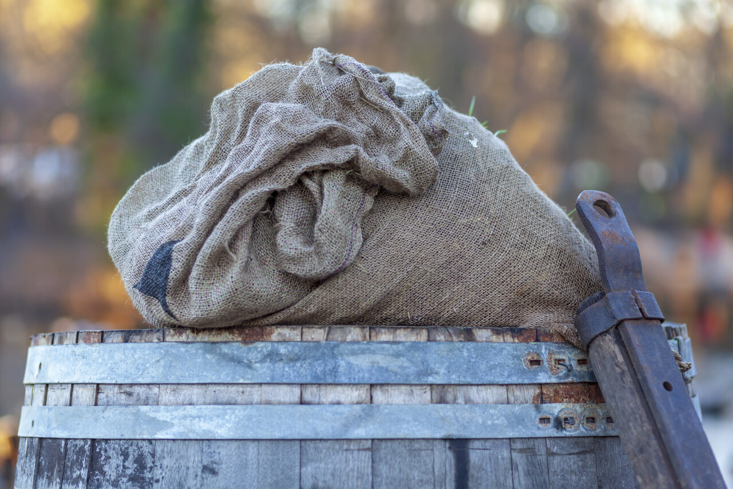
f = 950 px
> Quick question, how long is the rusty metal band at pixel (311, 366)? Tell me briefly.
Somewhere around 55.6 centimeters.
